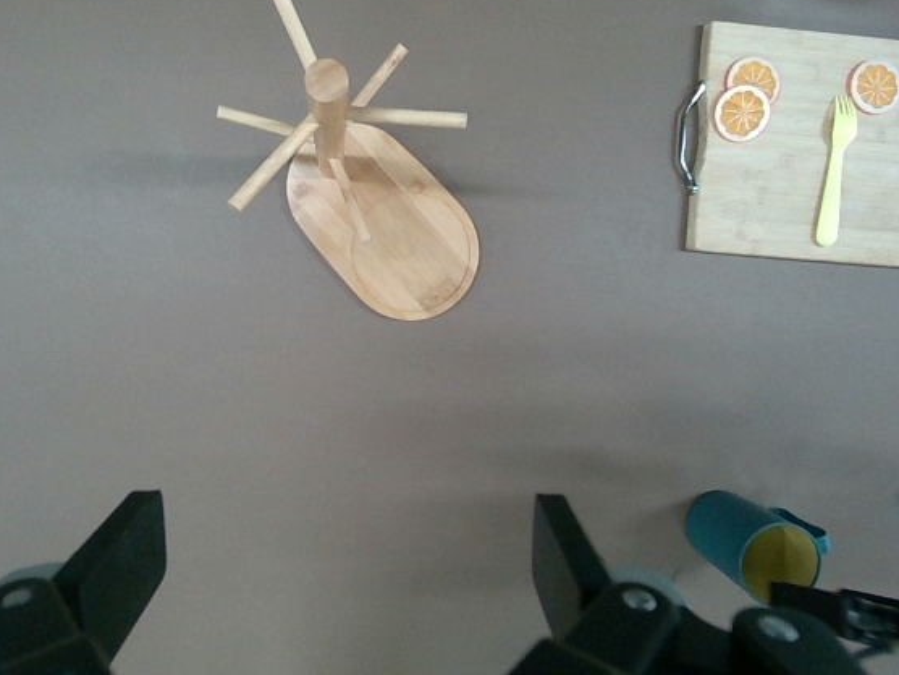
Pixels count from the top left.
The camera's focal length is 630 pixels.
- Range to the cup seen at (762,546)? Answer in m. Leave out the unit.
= 0.587
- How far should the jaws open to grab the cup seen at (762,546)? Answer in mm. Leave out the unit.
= 81
